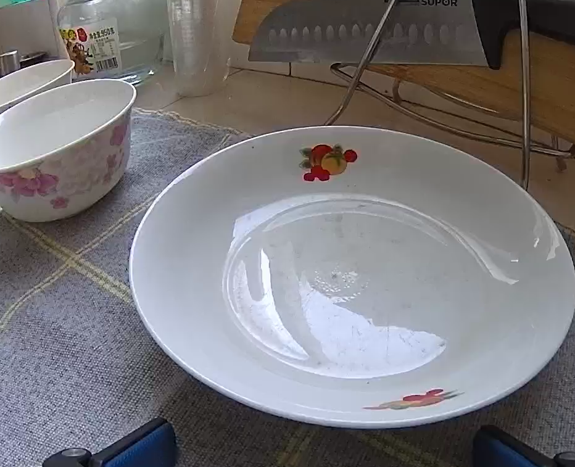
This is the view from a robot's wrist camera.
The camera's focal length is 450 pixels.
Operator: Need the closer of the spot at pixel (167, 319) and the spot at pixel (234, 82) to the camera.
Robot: the spot at pixel (167, 319)
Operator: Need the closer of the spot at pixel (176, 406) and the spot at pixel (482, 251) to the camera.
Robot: the spot at pixel (176, 406)
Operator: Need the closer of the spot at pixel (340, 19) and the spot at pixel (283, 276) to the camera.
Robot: the spot at pixel (283, 276)
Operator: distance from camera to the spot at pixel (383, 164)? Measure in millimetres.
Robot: around 249 mm
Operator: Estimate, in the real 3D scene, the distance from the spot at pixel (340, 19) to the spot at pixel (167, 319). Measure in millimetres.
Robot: around 226 mm
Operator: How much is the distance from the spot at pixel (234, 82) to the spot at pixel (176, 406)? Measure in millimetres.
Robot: around 338 mm
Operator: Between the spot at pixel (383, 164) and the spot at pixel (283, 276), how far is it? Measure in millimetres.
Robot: around 92 mm
